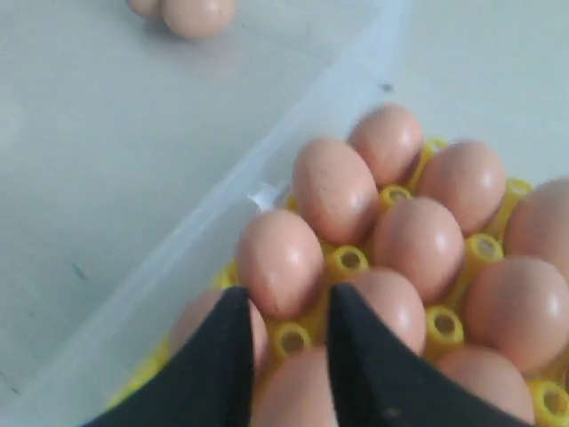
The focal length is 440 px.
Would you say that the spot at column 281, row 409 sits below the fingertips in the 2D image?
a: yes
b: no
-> a
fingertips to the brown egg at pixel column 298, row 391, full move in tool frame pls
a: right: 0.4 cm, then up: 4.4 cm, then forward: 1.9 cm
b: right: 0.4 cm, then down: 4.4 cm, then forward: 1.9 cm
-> b
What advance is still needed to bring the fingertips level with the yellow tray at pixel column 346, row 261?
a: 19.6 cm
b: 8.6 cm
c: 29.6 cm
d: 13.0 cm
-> b
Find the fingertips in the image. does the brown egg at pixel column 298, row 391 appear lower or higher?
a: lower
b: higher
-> a
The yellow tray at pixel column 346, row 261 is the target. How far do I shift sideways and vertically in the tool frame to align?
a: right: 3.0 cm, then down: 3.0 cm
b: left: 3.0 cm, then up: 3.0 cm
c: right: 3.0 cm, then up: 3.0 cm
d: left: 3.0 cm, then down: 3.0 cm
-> a
